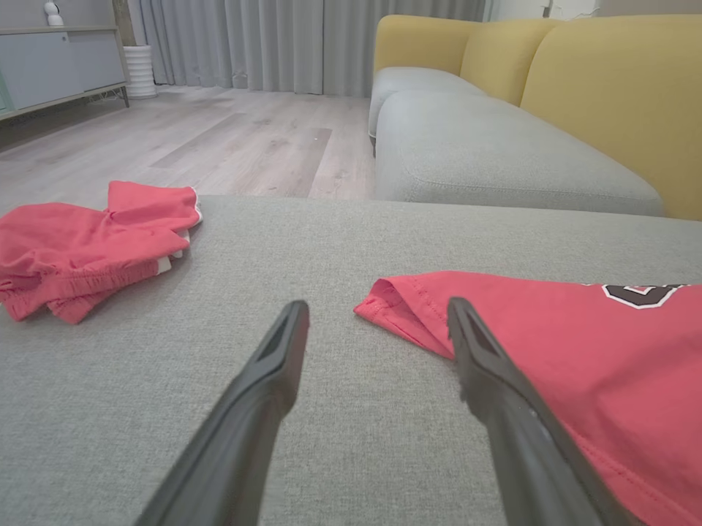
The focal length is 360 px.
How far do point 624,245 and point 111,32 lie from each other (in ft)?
10.469

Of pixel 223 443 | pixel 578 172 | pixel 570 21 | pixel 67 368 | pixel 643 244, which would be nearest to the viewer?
pixel 223 443

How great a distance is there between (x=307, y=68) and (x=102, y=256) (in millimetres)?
3751

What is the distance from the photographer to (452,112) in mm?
1093

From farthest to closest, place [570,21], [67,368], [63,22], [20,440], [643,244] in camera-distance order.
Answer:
1. [63,22]
2. [570,21]
3. [643,244]
4. [67,368]
5. [20,440]

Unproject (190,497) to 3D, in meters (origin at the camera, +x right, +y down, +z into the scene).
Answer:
(-0.025, 0.036, 0.054)

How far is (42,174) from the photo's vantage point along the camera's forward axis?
60.98 inches

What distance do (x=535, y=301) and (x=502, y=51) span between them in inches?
76.33

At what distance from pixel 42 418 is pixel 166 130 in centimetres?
237.2

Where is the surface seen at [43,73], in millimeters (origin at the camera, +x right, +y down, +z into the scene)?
(-1614, -998, 1932)

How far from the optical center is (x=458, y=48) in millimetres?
2555

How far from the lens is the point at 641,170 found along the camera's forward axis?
0.795m

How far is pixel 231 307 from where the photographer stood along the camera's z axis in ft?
0.920

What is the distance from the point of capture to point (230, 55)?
11.540 feet

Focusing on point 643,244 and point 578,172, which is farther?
point 578,172

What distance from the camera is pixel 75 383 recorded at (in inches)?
8.89

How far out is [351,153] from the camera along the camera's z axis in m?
1.968

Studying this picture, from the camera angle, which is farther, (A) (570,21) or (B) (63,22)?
(B) (63,22)

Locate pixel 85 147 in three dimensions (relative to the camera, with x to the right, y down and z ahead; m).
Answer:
(-1.346, -0.588, 1.880)

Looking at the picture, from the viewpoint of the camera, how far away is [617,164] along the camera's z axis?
2.592 ft

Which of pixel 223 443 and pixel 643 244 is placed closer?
pixel 223 443

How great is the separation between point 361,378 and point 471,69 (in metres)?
2.587

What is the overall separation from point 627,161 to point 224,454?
1101mm
